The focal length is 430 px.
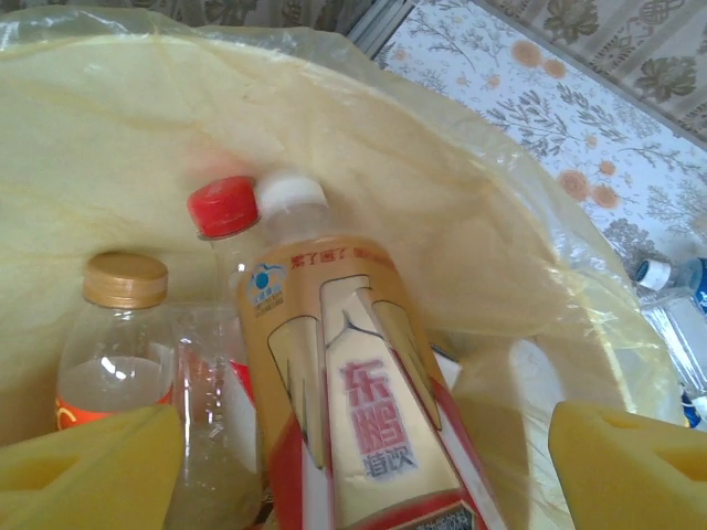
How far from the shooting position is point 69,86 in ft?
0.421

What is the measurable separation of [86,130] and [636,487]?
0.175m

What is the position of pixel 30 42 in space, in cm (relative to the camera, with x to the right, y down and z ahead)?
(-9.0, -6.2, 11.8)

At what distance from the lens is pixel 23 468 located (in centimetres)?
6.9

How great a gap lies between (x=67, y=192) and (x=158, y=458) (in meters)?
0.129

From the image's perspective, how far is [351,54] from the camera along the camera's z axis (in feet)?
0.431

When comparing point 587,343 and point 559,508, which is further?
point 559,508

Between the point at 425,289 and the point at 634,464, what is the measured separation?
0.128 meters

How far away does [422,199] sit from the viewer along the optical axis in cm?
15.8

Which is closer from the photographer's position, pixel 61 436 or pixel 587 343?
pixel 61 436

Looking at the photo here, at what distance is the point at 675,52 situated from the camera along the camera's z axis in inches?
19.84

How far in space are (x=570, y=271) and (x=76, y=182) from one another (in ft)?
0.585

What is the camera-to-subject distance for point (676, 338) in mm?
456

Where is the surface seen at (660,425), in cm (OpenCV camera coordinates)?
(5.5, 2.9, 7.7)

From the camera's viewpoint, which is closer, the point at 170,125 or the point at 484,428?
the point at 170,125

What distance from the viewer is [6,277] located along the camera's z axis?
0.581ft

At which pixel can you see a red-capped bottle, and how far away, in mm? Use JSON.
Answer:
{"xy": [224, 208], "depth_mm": 187}

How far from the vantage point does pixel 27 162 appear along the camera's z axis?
146 mm

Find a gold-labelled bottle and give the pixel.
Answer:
(354, 387)

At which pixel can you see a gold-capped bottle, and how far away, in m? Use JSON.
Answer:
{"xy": [124, 289], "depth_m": 0.209}
